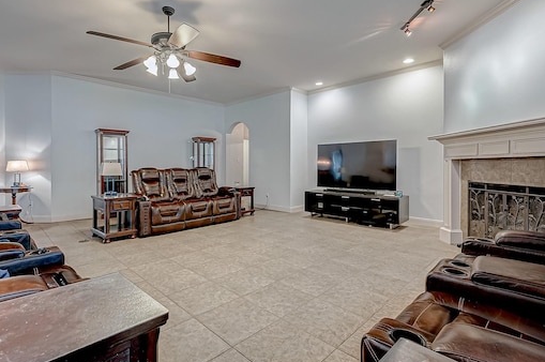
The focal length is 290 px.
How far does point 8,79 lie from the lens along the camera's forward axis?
5.23m

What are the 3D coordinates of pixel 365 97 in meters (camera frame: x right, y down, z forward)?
(1.97, -1.79, 6.15)

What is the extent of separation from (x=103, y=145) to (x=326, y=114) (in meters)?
5.12

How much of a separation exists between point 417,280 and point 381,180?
2.95 metres

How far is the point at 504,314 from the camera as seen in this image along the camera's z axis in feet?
4.98

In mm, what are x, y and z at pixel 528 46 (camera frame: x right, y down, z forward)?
(2723, -1447, 3153)

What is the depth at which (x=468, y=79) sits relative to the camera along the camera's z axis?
4.01 m

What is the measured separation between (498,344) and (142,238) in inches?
181

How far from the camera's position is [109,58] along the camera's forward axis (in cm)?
469

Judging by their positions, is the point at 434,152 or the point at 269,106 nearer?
the point at 434,152

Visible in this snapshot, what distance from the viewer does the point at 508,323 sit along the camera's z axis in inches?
57.5

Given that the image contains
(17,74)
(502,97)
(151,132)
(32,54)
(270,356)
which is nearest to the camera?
(270,356)

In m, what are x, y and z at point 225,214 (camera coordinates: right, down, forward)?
(-0.98, 0.67, 5.81)

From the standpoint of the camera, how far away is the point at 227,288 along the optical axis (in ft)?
9.13

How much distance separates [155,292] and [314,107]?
18.7 feet

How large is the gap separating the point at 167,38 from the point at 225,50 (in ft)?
4.58

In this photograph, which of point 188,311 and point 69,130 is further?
point 69,130

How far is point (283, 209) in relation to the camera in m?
7.09

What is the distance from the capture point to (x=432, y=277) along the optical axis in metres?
1.76

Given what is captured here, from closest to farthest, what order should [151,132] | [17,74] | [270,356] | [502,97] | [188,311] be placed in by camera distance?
1. [270,356]
2. [188,311]
3. [502,97]
4. [17,74]
5. [151,132]

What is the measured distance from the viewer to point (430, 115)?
17.5 feet

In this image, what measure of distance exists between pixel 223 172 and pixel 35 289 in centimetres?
724

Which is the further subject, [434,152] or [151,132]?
[151,132]
